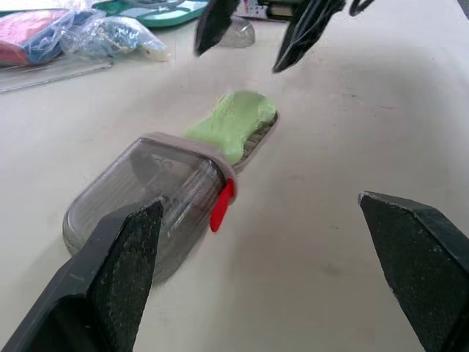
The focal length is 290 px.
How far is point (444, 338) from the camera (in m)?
0.063
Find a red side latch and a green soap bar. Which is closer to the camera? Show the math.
Red side latch: pixel (218, 212), depth ≈ 16.7 cm
Green soap bar: pixel (239, 113), depth ≈ 23.1 cm
Comparison: 16.7 < 23.1
Closer to the camera: red side latch
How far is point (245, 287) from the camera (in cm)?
14.7
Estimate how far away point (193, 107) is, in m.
0.285
